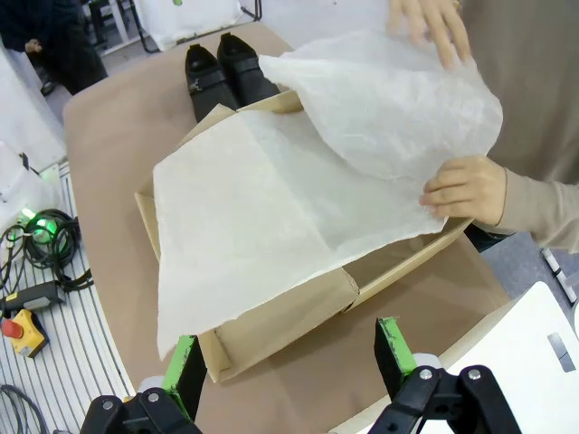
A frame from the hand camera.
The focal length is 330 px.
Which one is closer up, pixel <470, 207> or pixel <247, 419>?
Pixel <470, 207>.

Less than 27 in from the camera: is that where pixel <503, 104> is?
Yes.

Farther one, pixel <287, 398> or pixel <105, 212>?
Pixel <105, 212>.

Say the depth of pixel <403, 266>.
14.6 in.

